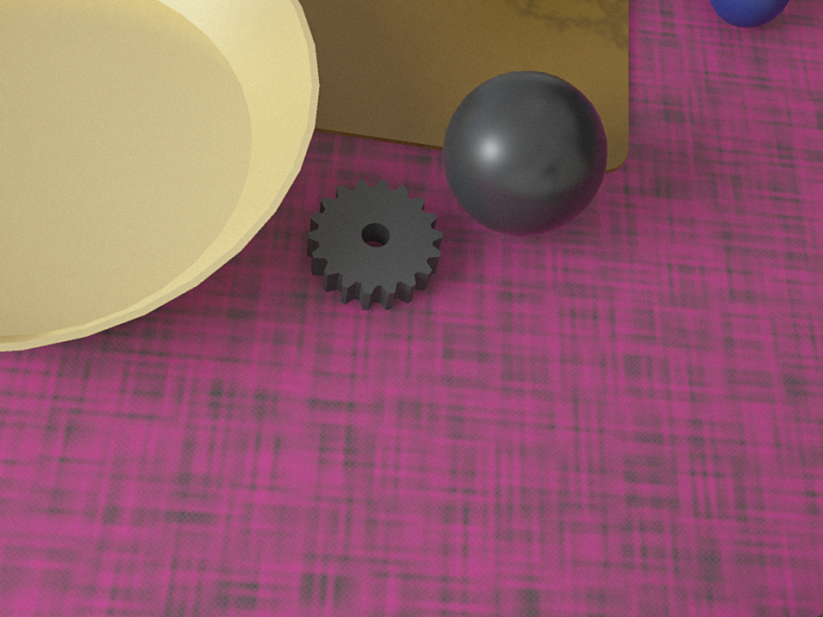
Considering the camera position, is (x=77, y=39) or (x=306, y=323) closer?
(x=306, y=323)

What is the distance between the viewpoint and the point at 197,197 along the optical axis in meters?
0.45

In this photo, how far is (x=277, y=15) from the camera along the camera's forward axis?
17.91 inches

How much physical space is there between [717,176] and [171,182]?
24.3cm

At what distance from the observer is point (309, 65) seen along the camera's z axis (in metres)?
0.43

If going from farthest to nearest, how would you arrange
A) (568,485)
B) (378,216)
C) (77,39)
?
(77,39), (378,216), (568,485)

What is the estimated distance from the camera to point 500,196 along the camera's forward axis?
1.361 ft

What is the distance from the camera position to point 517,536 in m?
0.40

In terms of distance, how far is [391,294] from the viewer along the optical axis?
1.403 ft

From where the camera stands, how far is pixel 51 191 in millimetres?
440

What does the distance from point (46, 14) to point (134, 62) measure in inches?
1.86

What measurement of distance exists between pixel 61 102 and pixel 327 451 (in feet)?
0.63

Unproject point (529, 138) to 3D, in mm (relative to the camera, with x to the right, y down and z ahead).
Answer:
(44, -64, 406)

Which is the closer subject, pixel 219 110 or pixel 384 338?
pixel 384 338

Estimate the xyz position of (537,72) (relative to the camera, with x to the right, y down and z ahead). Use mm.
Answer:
(50, -93, 426)

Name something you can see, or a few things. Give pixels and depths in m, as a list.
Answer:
- ball (525, 152): 0.406 m

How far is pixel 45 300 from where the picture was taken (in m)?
0.42

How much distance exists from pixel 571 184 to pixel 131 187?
0.589 feet
